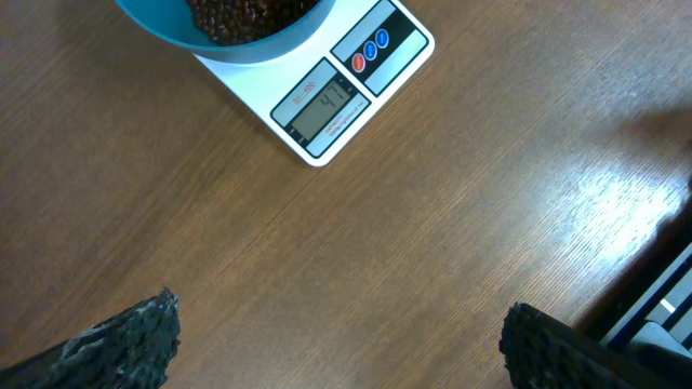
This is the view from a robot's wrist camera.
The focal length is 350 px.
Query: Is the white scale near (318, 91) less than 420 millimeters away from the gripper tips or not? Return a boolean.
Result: true
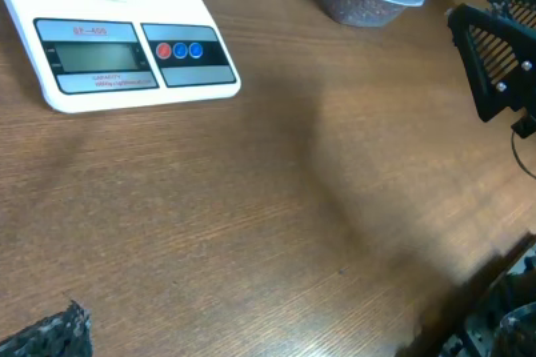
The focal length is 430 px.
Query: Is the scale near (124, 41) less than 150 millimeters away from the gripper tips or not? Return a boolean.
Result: false
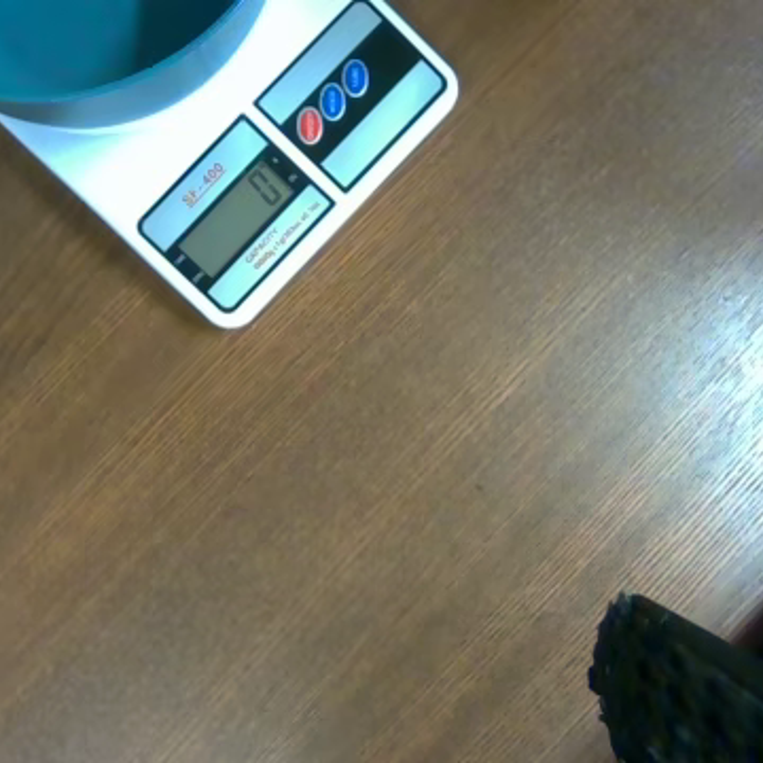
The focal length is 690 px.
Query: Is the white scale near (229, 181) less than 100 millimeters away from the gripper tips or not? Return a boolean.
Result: false
